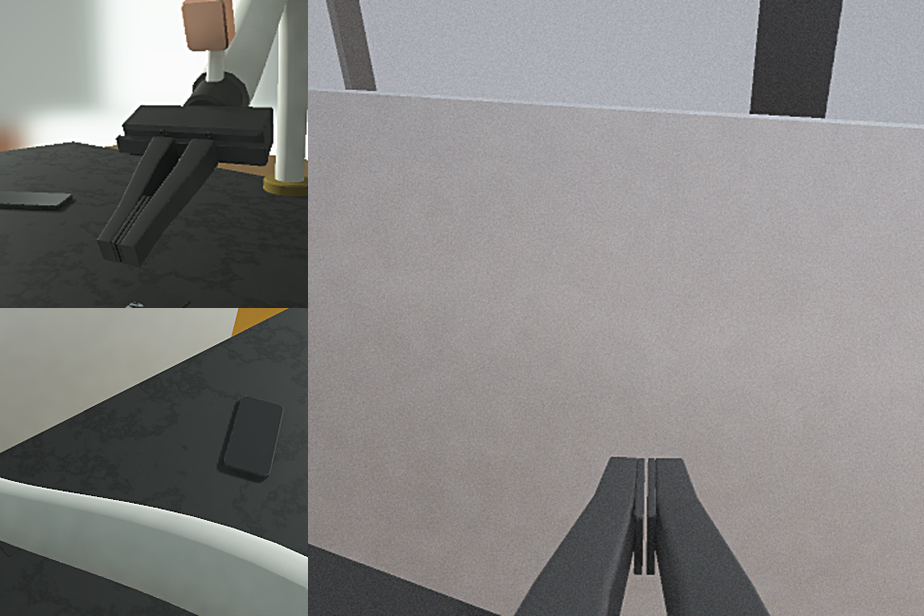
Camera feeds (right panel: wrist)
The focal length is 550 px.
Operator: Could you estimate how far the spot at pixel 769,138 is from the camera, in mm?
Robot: I'd estimate 420 millimetres.
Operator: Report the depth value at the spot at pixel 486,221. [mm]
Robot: Looks like 556 millimetres.
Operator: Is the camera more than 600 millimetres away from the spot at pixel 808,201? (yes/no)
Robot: No.
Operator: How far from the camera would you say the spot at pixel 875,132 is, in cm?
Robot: I'd say 39.0 centimetres.
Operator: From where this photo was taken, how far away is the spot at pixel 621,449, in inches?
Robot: It's roughly 24.5 inches from the lens.
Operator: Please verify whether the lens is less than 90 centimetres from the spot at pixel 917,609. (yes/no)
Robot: Yes.
